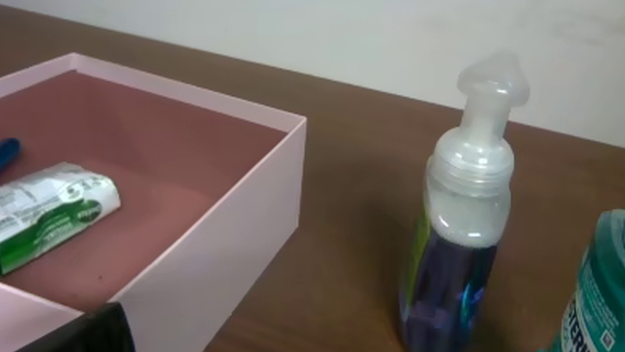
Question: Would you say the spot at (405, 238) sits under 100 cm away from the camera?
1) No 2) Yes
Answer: 2

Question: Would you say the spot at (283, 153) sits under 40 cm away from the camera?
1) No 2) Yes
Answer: 2

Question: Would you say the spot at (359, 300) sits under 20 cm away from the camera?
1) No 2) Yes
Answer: 1

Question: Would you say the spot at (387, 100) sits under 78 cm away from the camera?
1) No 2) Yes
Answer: 2

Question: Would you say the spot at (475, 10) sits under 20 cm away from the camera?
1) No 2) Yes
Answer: 1

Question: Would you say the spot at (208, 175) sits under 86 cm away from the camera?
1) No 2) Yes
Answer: 2

